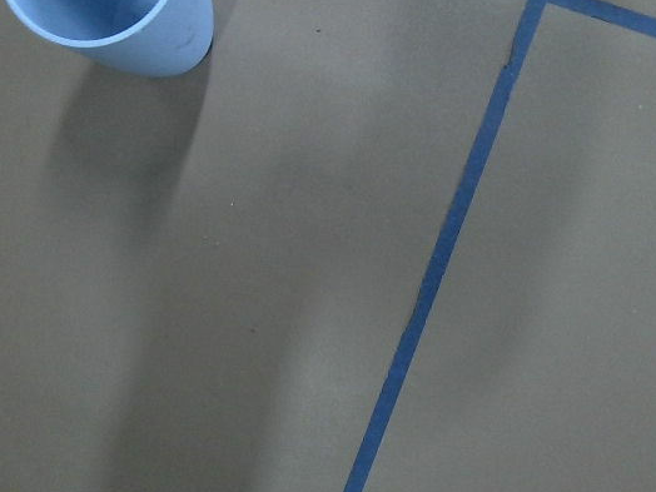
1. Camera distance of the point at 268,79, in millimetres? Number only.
328
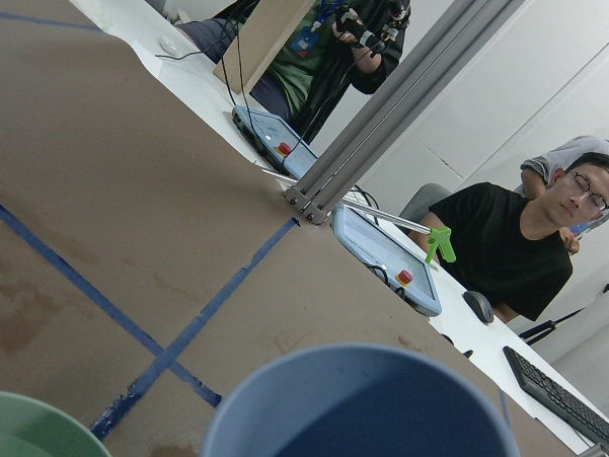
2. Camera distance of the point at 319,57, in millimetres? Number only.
1551
